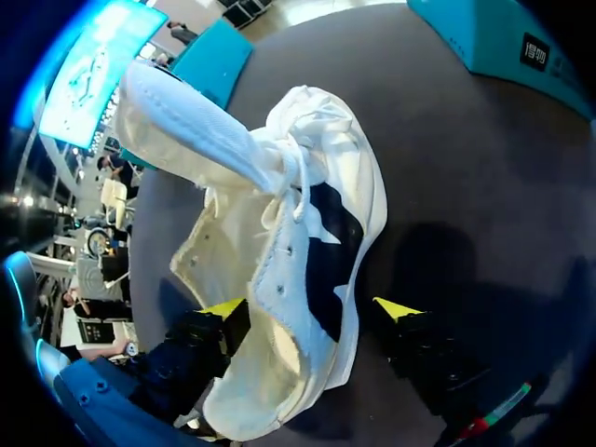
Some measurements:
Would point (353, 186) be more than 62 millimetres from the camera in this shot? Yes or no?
Yes.
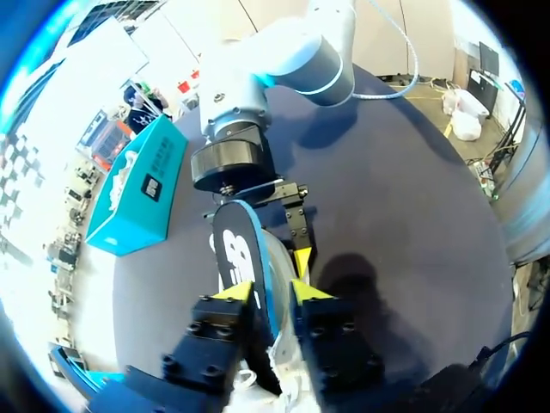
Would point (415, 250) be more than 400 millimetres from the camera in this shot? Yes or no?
No.
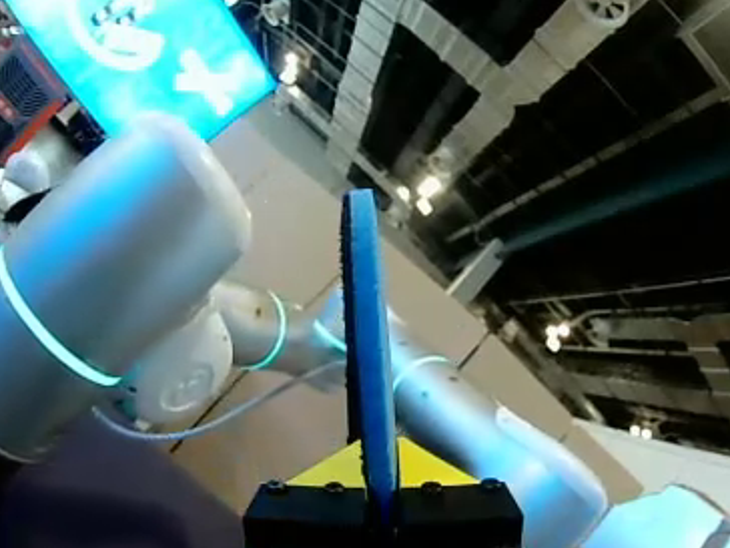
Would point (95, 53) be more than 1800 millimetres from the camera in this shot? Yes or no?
No.
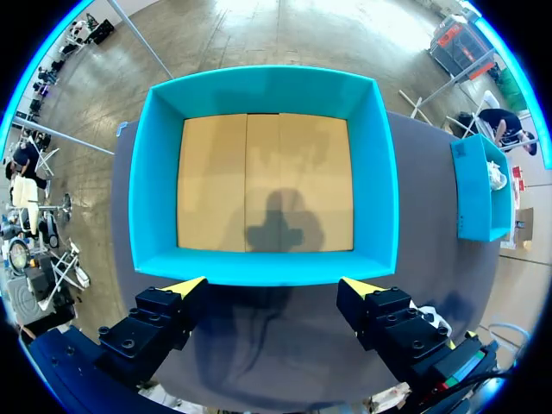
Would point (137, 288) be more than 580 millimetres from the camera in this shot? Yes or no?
No.
